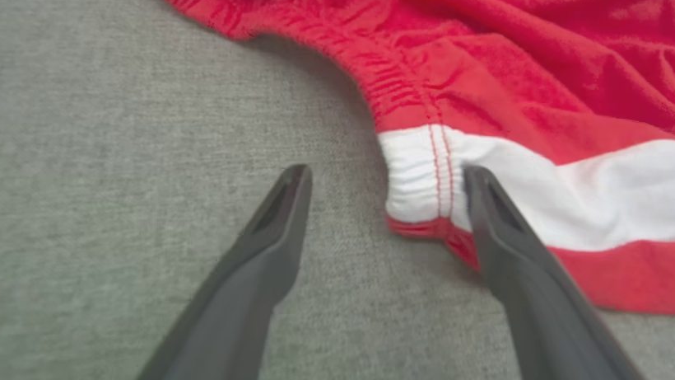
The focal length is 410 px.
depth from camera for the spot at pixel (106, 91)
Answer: 0.134 metres
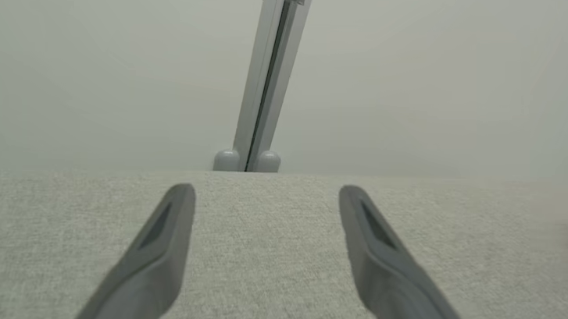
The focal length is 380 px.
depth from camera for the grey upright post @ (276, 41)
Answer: 0.560 metres
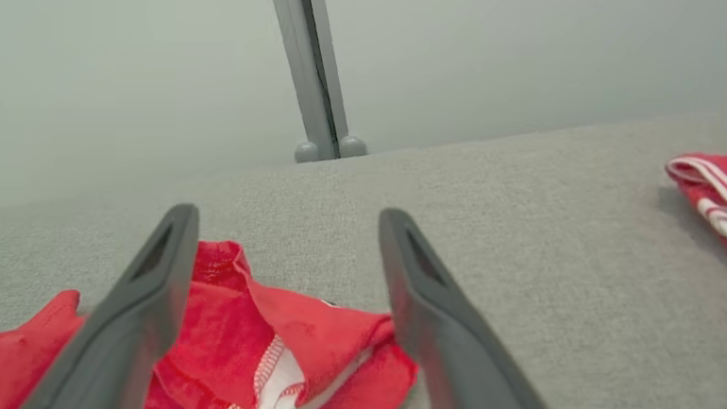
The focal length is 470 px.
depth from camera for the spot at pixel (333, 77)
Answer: 0.641 metres
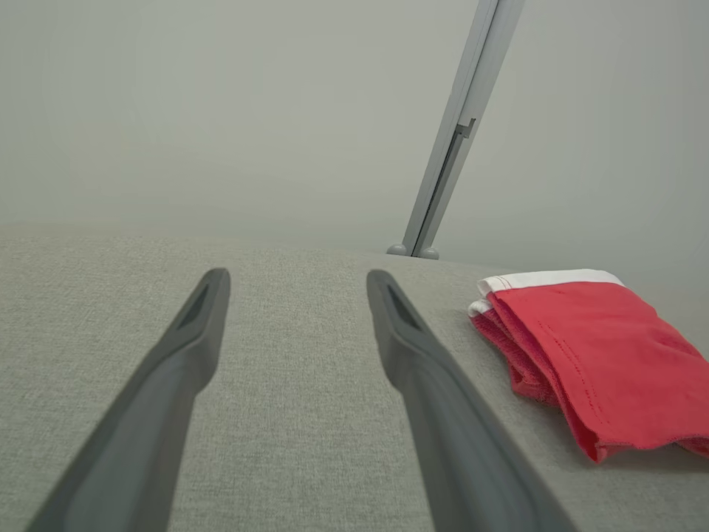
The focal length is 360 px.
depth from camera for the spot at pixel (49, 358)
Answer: 0.213 metres
